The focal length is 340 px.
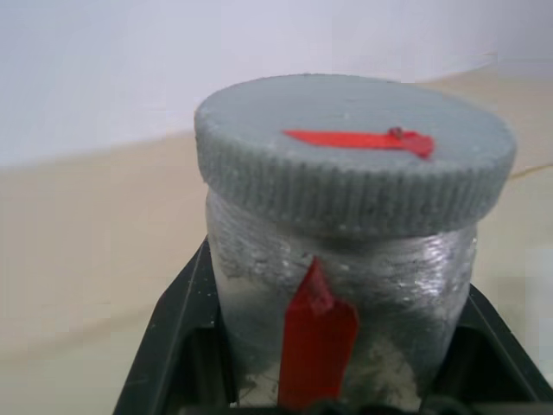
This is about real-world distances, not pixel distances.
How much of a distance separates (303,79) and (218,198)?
36 mm

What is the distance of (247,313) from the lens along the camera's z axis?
0.058 metres

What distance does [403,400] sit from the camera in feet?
0.202

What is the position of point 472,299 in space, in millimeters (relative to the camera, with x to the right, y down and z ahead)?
(38, 18, 66)

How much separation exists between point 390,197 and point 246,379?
4.3 cm

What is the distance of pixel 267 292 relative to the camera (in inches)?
2.21

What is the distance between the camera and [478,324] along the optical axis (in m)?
0.062

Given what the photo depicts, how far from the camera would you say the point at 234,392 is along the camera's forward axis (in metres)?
0.066

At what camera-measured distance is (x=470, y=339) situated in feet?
0.202

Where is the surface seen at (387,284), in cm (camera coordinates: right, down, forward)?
(1.8, 1.2, 5.4)

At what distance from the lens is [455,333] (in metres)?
0.062

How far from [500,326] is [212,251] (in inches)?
2.16

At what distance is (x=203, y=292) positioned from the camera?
65 millimetres

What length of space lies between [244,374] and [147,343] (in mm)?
19

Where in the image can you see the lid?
(354, 156)
